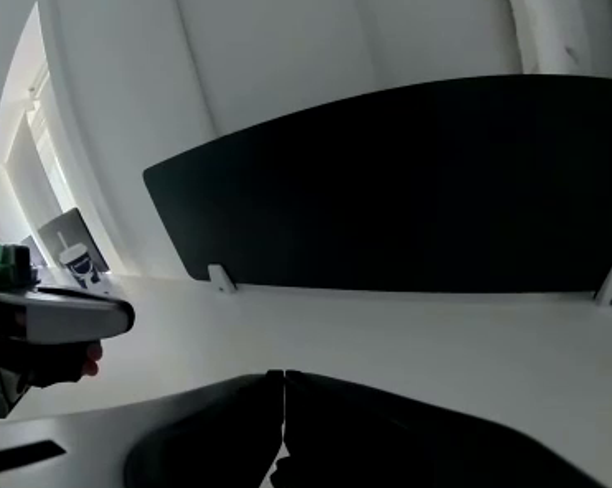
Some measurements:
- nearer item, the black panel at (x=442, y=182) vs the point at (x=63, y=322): the point at (x=63, y=322)
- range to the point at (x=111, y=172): 58.1 centimetres
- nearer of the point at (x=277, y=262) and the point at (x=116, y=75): the point at (x=277, y=262)
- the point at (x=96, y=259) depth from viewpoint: 66.3 centimetres
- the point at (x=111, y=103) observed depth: 47.7 centimetres
